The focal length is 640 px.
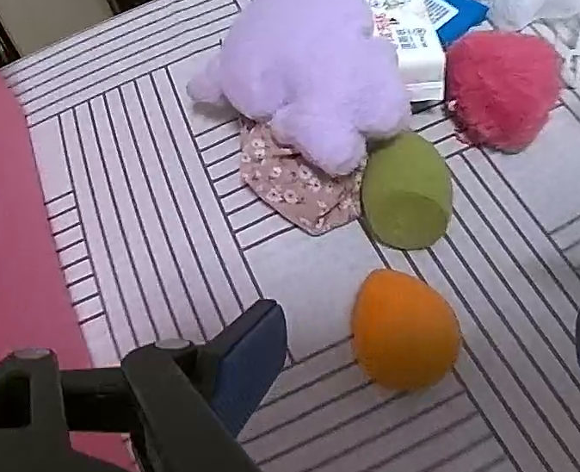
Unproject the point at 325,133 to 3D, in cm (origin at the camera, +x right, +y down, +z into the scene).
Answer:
(1.4, -4.0, 24.9)

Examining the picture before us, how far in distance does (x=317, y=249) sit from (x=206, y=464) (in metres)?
0.219

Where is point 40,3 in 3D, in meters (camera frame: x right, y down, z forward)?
(-0.462, -0.391, 1.037)

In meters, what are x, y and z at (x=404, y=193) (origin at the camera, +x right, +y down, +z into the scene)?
(0.047, -0.017, 0.258)

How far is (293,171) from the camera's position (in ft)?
0.915

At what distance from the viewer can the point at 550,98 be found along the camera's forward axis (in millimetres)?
283

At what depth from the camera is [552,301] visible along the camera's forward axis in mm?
258

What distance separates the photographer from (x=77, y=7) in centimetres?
107.9

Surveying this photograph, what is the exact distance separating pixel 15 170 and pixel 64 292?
0.063 m

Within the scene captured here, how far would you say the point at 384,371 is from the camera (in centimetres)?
23.3

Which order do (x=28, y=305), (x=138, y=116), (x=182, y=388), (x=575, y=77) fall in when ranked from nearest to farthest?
(x=182, y=388) < (x=28, y=305) < (x=575, y=77) < (x=138, y=116)

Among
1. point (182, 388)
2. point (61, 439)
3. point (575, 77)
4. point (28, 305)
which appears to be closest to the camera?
point (61, 439)

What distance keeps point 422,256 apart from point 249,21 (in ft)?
0.428

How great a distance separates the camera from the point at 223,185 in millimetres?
316

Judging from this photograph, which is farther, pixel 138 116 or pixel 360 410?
pixel 138 116

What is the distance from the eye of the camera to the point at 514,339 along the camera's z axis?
253 mm

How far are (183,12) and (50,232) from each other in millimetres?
165

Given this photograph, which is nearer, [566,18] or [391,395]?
[391,395]

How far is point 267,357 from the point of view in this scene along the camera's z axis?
0.138 meters

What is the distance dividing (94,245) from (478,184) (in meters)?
0.189

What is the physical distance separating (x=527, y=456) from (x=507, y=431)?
0.013 m

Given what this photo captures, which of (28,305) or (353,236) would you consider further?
(353,236)

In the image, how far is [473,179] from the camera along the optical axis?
29.5 cm
